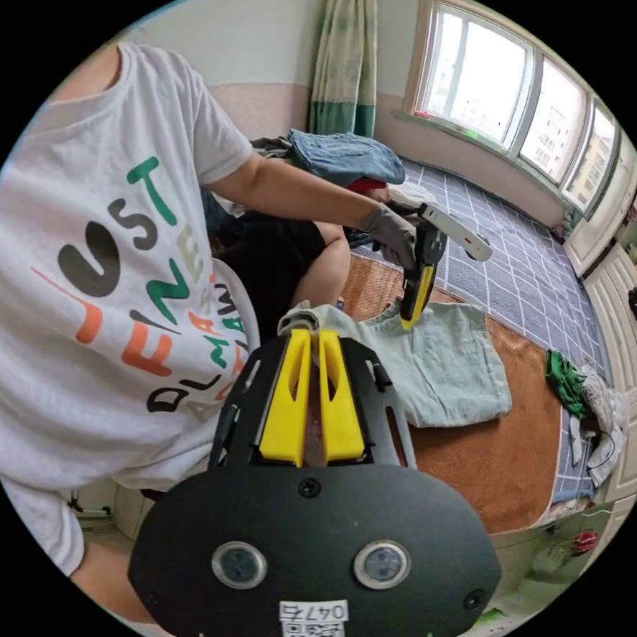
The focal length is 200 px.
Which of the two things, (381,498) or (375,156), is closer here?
(381,498)

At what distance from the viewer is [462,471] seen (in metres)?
0.34

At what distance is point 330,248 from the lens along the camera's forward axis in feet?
1.64

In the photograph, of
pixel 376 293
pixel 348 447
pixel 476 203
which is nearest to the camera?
pixel 348 447

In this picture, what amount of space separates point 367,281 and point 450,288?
1.112 ft

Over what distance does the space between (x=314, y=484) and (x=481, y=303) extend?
2.891 ft

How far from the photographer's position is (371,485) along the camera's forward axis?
42mm

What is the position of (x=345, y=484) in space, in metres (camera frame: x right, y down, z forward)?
(0.007, 0.044, 0.042)

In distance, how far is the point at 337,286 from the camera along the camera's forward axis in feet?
1.61

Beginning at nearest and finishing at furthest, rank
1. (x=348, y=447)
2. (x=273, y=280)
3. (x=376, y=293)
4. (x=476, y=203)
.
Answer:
(x=348, y=447), (x=273, y=280), (x=376, y=293), (x=476, y=203)

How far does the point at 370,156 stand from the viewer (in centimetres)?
51.2

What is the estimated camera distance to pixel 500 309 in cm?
62.9

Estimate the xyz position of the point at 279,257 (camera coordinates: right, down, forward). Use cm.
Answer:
(-9.2, -14.2, 45.4)

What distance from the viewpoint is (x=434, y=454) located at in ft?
1.23

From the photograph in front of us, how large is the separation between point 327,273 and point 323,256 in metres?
0.05

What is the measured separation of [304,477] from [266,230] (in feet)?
1.66

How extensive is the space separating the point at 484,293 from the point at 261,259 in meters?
0.85

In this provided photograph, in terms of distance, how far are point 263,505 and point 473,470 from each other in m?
0.63

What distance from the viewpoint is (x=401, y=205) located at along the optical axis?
0.76m

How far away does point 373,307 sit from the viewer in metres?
0.60

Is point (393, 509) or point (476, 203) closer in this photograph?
point (393, 509)

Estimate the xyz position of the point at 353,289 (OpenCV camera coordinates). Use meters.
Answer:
(0.111, -0.092, 0.630)

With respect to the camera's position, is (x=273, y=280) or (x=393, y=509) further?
(x=273, y=280)
